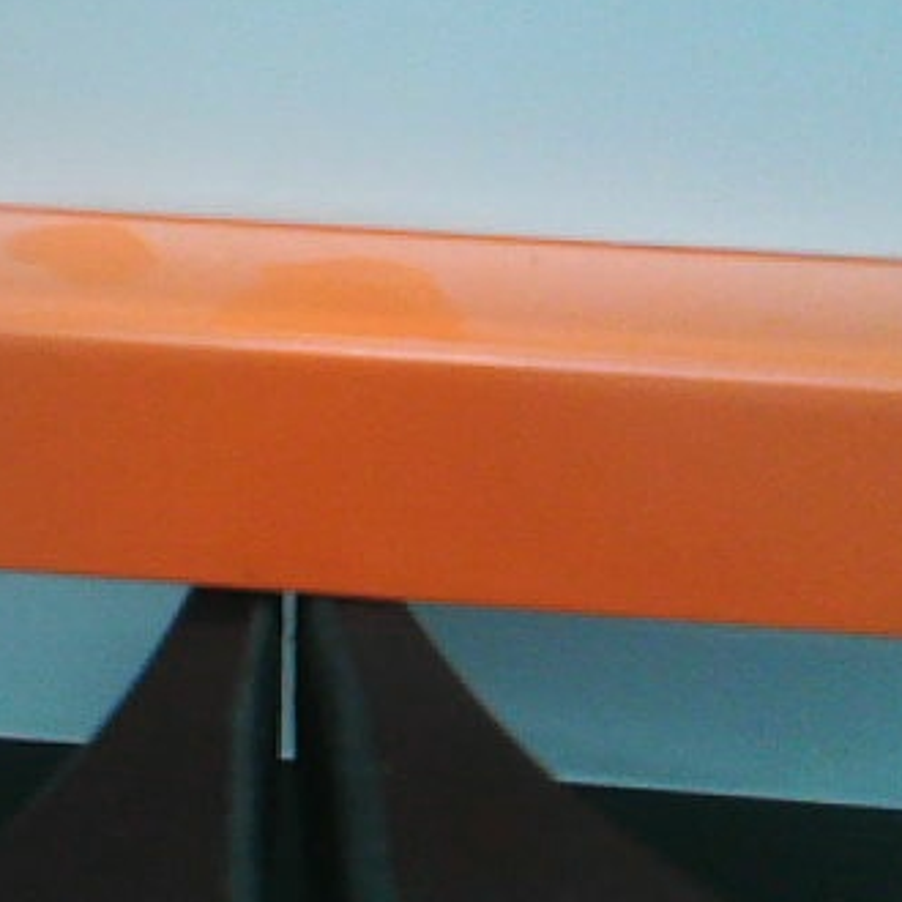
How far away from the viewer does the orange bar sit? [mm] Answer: 96 millimetres
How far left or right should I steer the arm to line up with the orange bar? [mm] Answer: right: 25 millimetres
